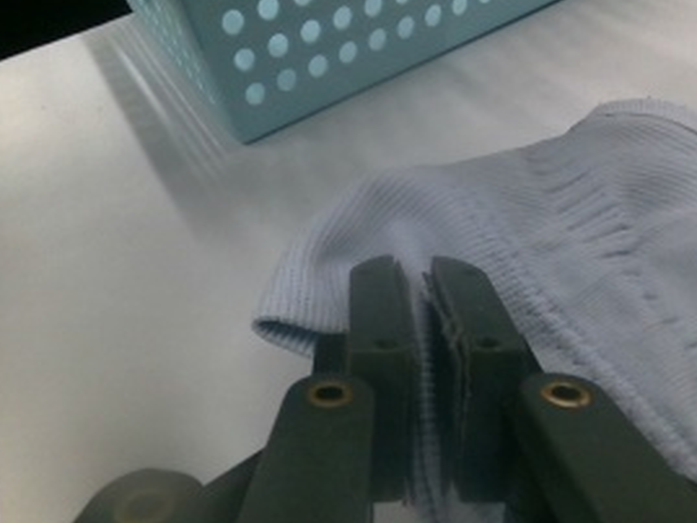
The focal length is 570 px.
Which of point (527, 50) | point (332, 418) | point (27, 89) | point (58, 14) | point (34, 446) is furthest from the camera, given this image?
point (58, 14)

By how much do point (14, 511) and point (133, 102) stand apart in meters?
0.205

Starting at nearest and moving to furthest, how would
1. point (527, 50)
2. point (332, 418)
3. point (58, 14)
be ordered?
point (332, 418) → point (527, 50) → point (58, 14)

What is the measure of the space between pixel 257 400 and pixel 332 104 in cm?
14.5

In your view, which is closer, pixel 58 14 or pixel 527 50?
pixel 527 50

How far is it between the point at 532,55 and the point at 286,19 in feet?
0.383

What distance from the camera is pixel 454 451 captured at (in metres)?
0.083

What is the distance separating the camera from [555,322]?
0.486 feet

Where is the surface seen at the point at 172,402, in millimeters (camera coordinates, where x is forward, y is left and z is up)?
(173, 54, -43)

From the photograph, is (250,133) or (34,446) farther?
(250,133)

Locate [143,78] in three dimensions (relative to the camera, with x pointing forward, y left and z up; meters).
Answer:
(0.309, 0.111, 0.099)

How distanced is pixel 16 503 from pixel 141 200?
12.4 centimetres

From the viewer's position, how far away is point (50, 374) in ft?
0.618

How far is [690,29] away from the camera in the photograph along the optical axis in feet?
0.828

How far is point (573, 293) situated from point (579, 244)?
0.069 feet

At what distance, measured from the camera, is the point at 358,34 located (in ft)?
0.787

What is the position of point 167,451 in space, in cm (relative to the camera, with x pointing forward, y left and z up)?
(16.2, 5.2, -5.5)

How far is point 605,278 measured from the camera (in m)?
0.167

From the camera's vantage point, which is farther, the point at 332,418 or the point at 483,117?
the point at 483,117

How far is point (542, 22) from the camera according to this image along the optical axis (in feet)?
0.908

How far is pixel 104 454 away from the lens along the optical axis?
0.166 metres

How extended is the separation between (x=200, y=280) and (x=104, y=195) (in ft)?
0.254

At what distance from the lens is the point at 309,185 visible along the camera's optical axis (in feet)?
0.743
